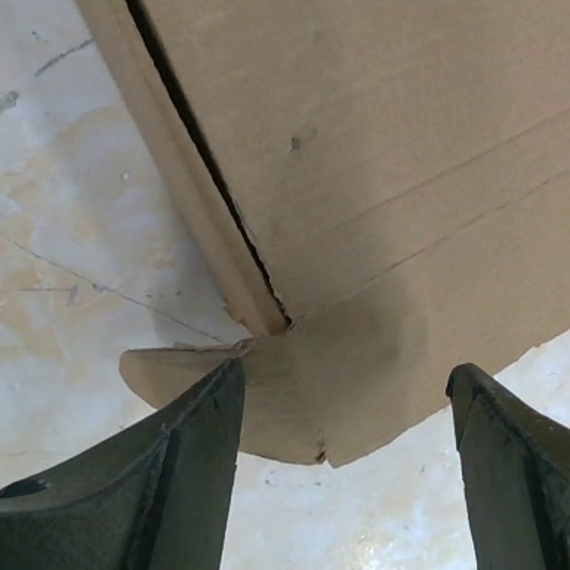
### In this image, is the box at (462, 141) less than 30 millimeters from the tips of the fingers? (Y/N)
N.

